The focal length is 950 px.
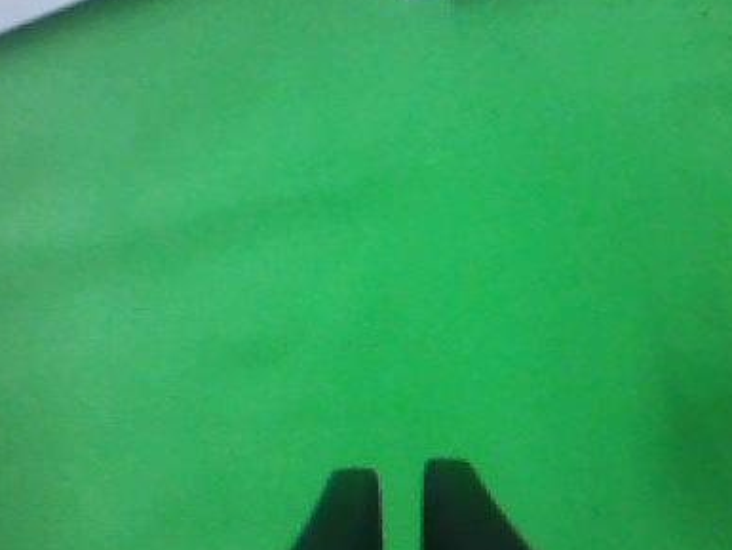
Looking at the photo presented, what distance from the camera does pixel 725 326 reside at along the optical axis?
187mm

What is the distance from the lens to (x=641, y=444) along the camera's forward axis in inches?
7.48

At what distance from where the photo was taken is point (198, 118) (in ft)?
0.808

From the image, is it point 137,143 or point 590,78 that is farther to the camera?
point 137,143

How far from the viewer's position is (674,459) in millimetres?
187

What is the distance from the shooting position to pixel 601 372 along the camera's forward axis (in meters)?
0.195

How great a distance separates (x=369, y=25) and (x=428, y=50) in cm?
1.7

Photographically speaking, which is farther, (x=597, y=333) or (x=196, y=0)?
(x=196, y=0)

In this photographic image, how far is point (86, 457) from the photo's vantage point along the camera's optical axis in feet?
0.806

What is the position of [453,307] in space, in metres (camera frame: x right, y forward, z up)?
(0.019, 0.210, -0.007)

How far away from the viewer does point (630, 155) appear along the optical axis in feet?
0.653

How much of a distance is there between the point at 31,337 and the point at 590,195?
15.3 centimetres

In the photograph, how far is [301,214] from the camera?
229 mm

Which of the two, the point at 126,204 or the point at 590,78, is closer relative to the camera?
the point at 590,78

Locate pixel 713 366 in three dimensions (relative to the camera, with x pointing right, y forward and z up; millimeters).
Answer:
(68, 187, -18)

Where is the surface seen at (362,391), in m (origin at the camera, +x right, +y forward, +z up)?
(-0.001, 0.216, -0.026)

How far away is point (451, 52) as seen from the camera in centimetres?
22.0

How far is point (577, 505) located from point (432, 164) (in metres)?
0.081

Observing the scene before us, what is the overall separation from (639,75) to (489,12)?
38 mm

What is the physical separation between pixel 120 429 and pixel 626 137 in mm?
142

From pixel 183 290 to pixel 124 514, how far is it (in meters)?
0.058
